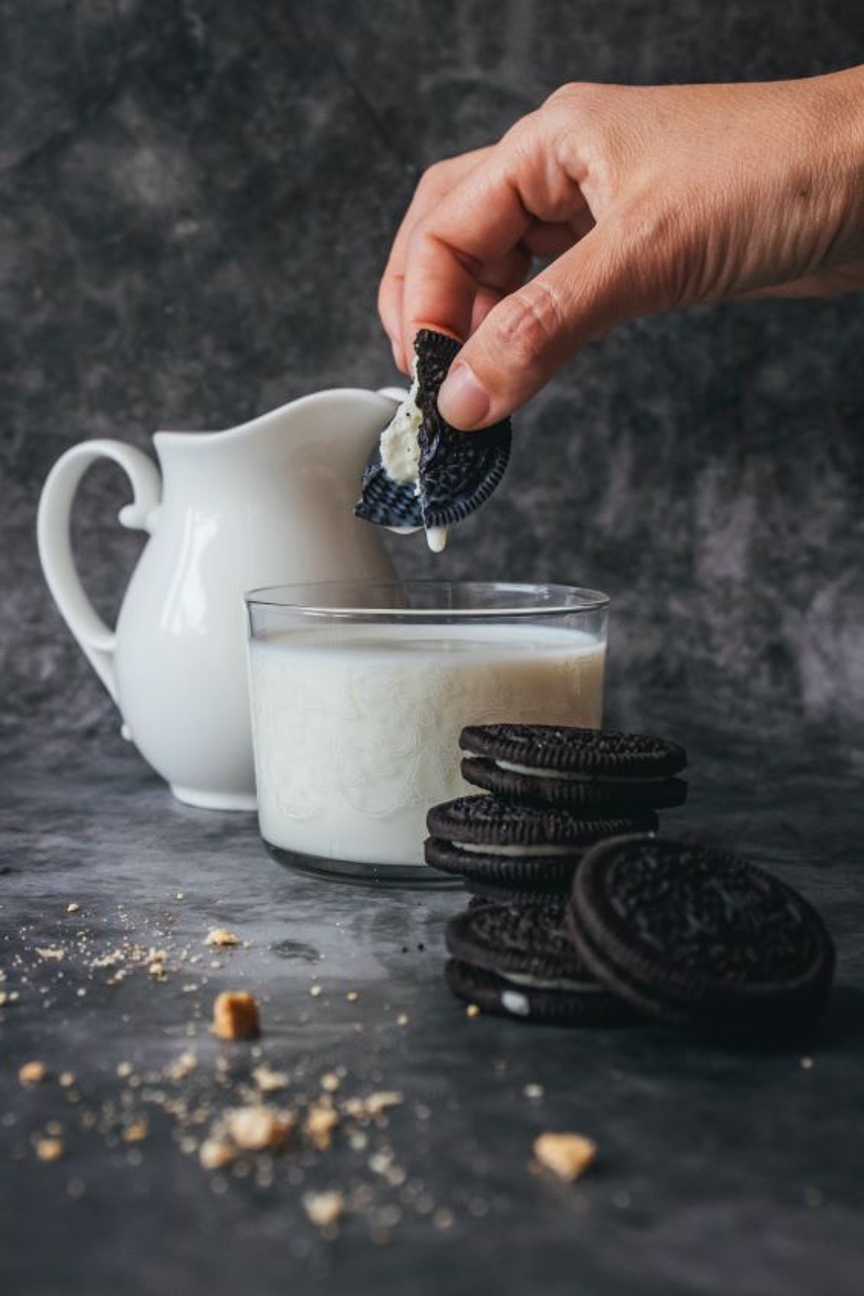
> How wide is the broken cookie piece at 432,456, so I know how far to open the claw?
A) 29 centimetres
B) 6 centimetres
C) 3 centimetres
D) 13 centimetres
C
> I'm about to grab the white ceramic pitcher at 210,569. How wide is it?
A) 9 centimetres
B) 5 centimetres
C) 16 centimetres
A
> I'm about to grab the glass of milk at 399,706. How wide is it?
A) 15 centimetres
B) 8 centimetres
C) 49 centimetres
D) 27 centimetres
B
